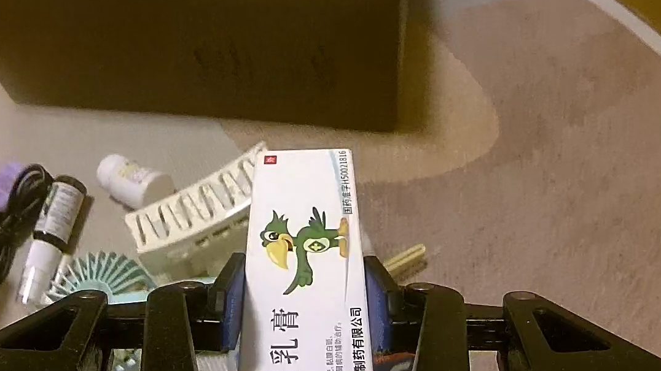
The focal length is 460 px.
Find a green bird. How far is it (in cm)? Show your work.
Pixel: (313, 240)
Edge pixels: (269, 258), (347, 223)
Span in the image = √((347 − 269)² + (258 − 223)²) = 85 px
Actual span ≈ 2.6 cm
Distance = focal length × actual span ÷ span in the image = 460 × 2.6 ÷ 85 = 14.1 cm
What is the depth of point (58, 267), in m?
0.249
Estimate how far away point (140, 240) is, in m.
0.208
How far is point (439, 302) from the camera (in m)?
0.087
